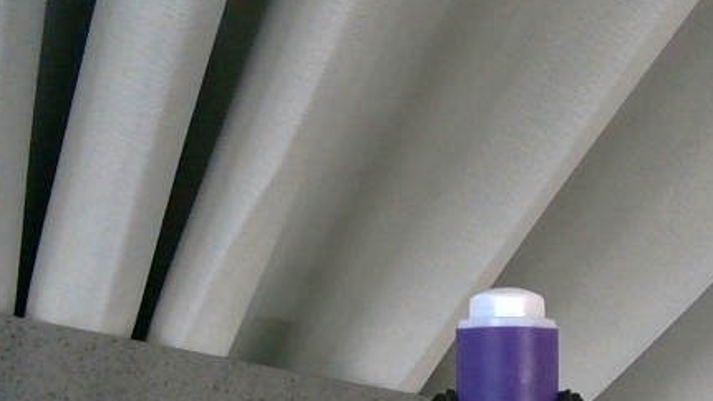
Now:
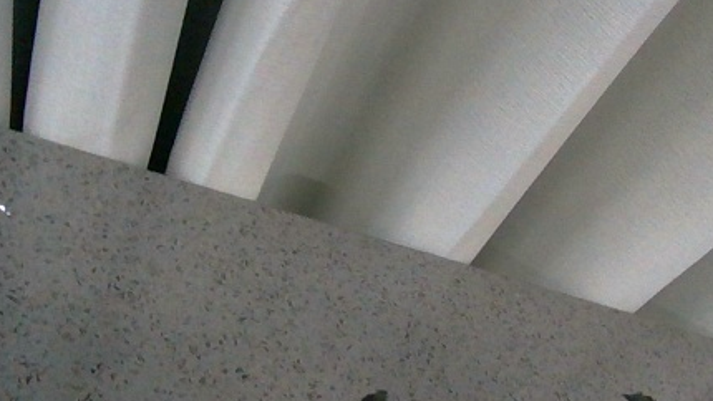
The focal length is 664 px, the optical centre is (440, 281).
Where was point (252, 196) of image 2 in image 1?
[224, 353]
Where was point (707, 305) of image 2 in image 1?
out of view
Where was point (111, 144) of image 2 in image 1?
[102, 323]
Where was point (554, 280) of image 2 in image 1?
hidden
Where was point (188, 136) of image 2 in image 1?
[167, 309]
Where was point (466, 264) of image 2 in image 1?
[415, 394]
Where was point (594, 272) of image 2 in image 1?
hidden
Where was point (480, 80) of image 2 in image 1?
[411, 248]
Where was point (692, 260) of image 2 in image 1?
[614, 376]
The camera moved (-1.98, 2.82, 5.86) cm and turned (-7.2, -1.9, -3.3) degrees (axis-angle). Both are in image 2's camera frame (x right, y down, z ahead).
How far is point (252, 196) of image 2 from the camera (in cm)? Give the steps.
Same point in image 1: (224, 353)
Lens distortion: small
Without the rotation = (224, 353) rotated by (7.2, 1.9, 3.3) degrees = (248, 257)
Shift in y = 257 - 196 = 61 px
Pixels from centre = 257 - 281 = -24 px
Depth = (focal length * move down - pixels from centre * move ahead) / shift = (664 * 2.82 - (-24) * 5.86) / 61 = (1872.48 - (-140.64)) / 61 = 2013.12 / 61 = 33.0 cm
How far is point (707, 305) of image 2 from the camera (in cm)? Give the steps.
Same point in image 1: out of view, so can't triangulate
Estimated depth ~ 48.5 cm
